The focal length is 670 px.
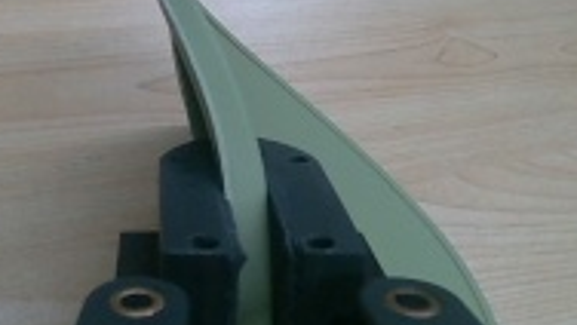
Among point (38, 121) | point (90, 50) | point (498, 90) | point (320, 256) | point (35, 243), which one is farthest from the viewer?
point (498, 90)

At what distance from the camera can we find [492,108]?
10.88 inches

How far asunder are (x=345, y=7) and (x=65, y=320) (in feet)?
0.568

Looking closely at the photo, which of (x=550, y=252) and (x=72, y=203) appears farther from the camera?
(x=550, y=252)

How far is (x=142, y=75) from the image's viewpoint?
220 mm

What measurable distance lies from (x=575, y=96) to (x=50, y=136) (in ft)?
0.710

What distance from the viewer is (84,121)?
7.90 inches

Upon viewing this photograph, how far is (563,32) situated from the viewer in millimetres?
326

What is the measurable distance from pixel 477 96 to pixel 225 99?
0.626 ft

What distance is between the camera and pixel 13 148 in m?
0.186

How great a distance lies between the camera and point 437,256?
0.176m

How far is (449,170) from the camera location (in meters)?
0.248

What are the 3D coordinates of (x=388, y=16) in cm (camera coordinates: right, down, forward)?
(3.9, -6.0, 28.6)

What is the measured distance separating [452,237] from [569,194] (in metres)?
0.059

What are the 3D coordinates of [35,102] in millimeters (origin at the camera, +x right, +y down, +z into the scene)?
(-79, -19, 198)

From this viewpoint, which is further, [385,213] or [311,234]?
[385,213]

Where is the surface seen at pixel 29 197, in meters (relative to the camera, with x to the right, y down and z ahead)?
(-0.073, 0.010, 0.179)

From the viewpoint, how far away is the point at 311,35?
0.262 metres

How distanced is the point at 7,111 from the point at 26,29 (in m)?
0.036

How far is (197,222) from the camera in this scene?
0.084 meters

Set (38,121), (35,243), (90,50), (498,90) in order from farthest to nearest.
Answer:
(498,90)
(90,50)
(38,121)
(35,243)

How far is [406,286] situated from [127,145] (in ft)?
0.457

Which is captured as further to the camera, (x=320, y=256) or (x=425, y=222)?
(x=425, y=222)
